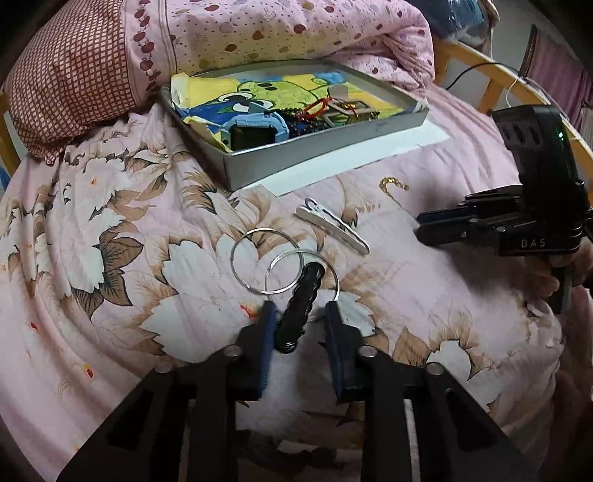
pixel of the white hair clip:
[333, 226]
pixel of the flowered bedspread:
[111, 230]
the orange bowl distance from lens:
not found
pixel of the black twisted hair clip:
[301, 303]
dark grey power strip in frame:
no
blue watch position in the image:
[256, 129]
